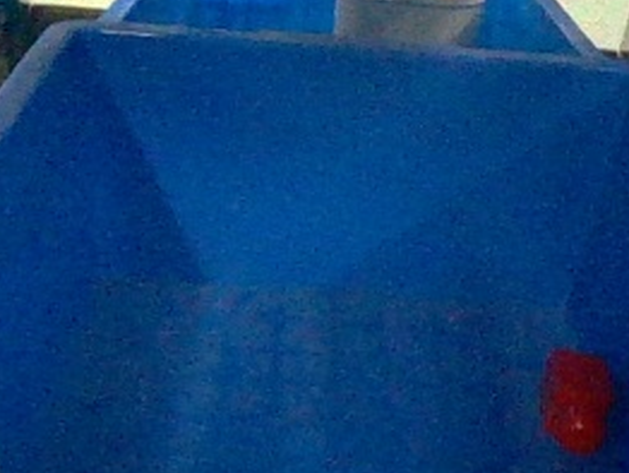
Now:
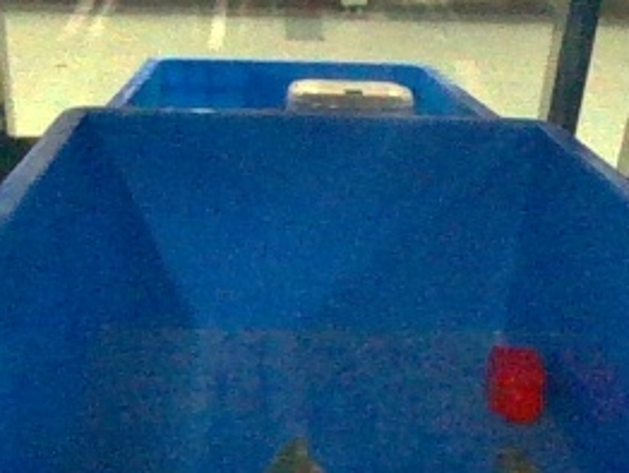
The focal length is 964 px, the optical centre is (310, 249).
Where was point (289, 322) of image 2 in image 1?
[315, 284]
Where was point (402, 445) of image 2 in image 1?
[432, 472]
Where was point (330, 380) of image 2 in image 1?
[355, 370]
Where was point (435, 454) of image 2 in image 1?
out of view
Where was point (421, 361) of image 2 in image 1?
[466, 347]
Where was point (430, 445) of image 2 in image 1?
out of view
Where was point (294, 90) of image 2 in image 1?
out of view
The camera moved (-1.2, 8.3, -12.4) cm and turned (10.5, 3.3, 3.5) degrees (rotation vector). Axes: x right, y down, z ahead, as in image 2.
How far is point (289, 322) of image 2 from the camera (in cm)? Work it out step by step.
Match in image 1: (315, 284)
Lens distortion: small
With the camera's turn undone = (315, 284) rotated by (-10.5, -3.3, -3.5) degrees = (266, 466)
Disparity in y = 466 - 322 = 144 px
Pixels from centre = 466 - 249 = 217 px
Depth = (focal length · move down - pixels from centre · move ahead) / disparity = (964 · 8.3 - 217 · (-12.4)) / 144 = (8001.2 - (-2690.8)) / 144 = 10692 / 144 = 74.2 cm
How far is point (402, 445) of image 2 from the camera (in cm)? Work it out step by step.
Match in image 1: (432, 472)
Lens distortion: small
With the camera's turn undone = (432, 472) rotated by (-10.5, -3.3, -3.5) degrees = (401, 660)
Disparity in y = 660 - 445 = 215 px
Pixels from centre = 660 - 249 = 411 px
Depth = (focal length · move down - pixels from centre · move ahead) / disparity = (964 · 8.3 - 411 · (-12.4)) / 215 = (8001.2 - (-5096.4)) / 215 = 13097.6 / 215 = 60.9 cm
